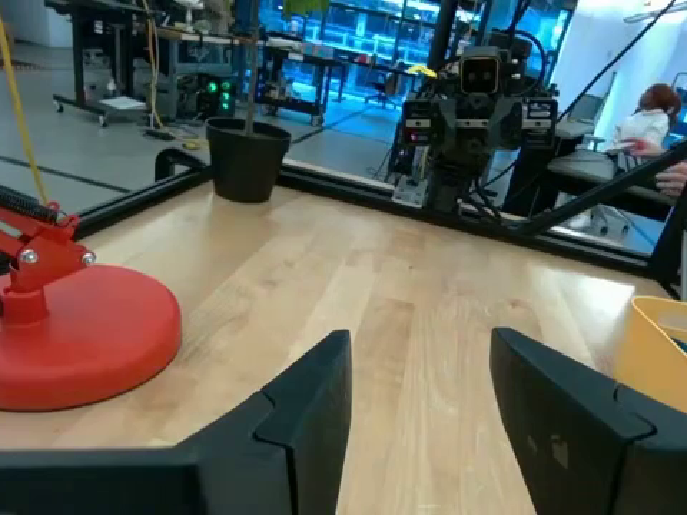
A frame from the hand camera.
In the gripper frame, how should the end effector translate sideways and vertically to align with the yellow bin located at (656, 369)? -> Shift 8.5 inches to the right and 6.0 inches down.
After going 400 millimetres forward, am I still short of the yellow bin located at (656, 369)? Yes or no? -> no
